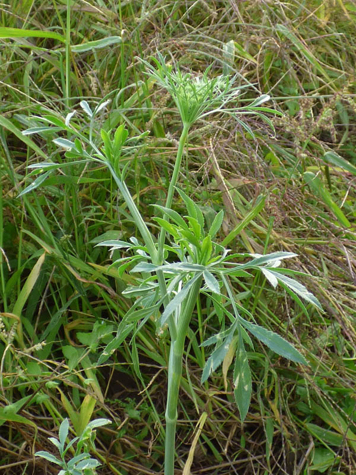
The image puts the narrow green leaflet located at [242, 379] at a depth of 41.7 centimeters.
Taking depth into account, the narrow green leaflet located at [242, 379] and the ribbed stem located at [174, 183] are 12.1 centimeters apart.
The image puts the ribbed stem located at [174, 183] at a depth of 45.3 centimeters.
